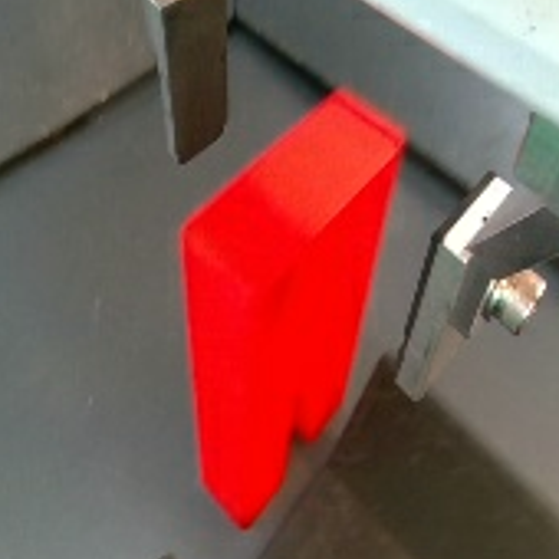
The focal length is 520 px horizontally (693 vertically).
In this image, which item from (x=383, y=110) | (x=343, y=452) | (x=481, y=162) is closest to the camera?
(x=343, y=452)

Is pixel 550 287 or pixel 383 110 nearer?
pixel 550 287

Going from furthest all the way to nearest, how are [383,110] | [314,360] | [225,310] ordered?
1. [383,110]
2. [314,360]
3. [225,310]

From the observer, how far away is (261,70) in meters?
0.344

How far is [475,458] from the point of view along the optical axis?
0.172m

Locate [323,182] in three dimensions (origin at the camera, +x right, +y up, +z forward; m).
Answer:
(0.011, 0.019, 0.135)

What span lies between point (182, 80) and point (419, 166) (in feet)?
0.682

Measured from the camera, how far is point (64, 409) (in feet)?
0.683

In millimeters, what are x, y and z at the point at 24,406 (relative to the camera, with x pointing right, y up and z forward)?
(-106, -39, 208)

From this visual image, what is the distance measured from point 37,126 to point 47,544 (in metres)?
0.178

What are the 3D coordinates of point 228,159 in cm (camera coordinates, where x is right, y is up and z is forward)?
(-2.9, 5.1, 29.7)

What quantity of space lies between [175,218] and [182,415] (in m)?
0.090

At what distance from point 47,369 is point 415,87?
0.227 m

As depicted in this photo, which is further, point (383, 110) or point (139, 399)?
point (383, 110)

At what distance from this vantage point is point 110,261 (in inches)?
9.89

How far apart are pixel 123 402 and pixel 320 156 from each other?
0.402 ft

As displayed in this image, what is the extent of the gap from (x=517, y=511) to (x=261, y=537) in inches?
3.49

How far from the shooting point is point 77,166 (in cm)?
28.5

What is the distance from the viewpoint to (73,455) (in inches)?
7.80

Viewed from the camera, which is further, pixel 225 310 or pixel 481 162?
pixel 481 162

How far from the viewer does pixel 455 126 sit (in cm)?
29.2

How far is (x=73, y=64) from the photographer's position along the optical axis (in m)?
0.296

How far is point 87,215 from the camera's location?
26.6cm
